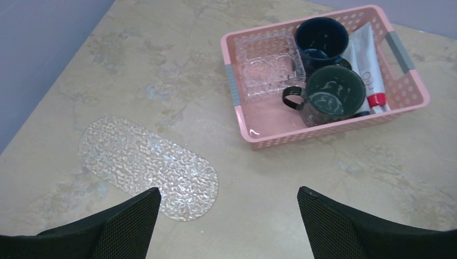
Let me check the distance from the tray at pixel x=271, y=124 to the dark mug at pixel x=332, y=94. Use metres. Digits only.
0.122
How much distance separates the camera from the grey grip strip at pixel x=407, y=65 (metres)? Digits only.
0.375
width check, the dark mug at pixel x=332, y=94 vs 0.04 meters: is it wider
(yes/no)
Yes
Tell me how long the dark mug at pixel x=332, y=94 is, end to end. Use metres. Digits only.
0.125
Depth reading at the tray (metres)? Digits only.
0.442
